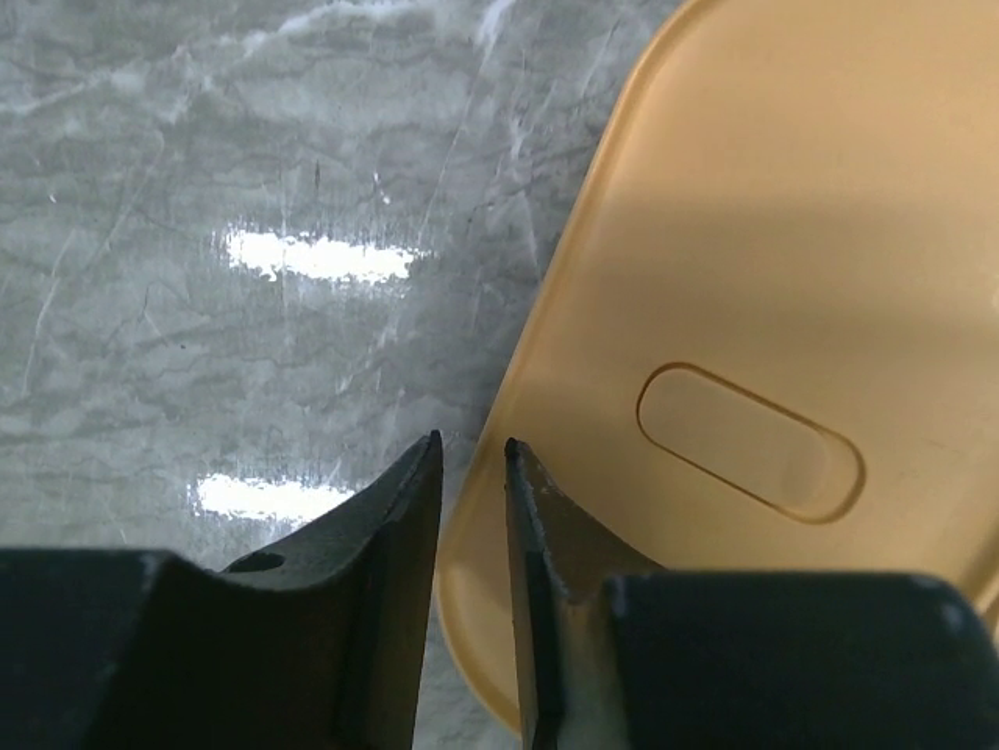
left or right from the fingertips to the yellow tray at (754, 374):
Right
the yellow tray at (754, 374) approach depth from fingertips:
9 millimeters
